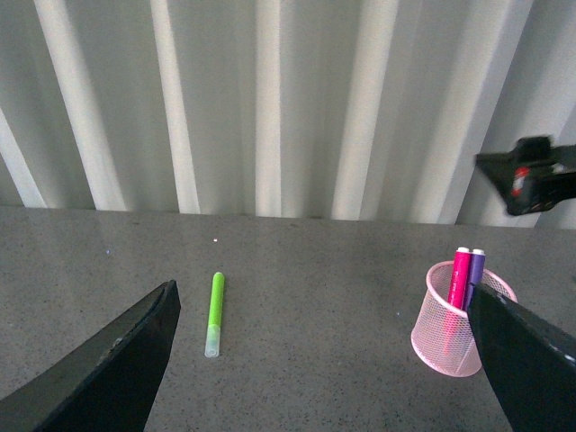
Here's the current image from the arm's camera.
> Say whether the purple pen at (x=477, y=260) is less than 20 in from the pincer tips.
yep
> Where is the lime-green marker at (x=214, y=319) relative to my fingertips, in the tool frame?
3.9 in to the left; 10.1 in down; 9.7 in forward
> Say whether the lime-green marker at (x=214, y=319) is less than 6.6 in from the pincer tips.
nope
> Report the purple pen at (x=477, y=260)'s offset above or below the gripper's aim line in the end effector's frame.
5.5 in down
